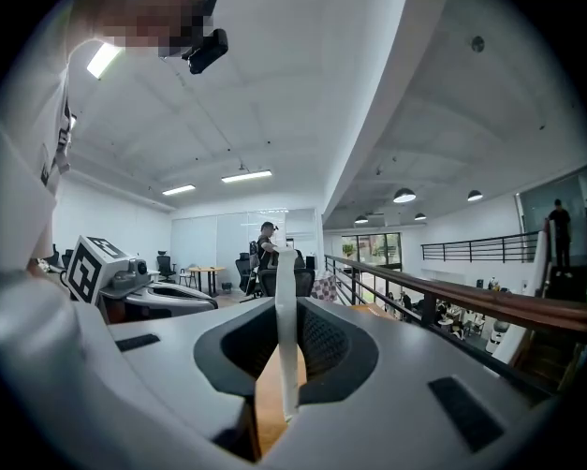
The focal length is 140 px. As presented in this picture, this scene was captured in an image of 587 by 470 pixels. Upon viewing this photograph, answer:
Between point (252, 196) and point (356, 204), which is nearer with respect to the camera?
point (252, 196)

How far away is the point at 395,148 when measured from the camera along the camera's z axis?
2.786 m

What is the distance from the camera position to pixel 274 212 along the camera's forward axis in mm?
4116

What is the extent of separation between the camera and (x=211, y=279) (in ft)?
11.910

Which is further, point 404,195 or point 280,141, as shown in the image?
point 280,141

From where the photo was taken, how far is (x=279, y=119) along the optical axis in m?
2.361

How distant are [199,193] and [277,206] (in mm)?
2952

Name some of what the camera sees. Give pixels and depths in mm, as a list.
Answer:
- straw (286, 323): 93 mm

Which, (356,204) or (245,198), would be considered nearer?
(245,198)

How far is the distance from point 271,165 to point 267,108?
71.73 inches

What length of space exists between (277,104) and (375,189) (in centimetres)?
457.9

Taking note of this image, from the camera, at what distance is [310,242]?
4107 mm

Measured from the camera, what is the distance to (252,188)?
4.226 m

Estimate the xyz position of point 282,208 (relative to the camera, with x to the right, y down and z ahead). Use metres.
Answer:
(-0.328, -0.779, 4.069)

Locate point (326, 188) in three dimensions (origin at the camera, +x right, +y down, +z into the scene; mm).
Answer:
(777, -1099, 3211)

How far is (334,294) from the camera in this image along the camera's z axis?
79.86 inches

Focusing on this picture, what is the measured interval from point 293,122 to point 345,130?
167.0cm

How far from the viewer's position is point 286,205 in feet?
13.352
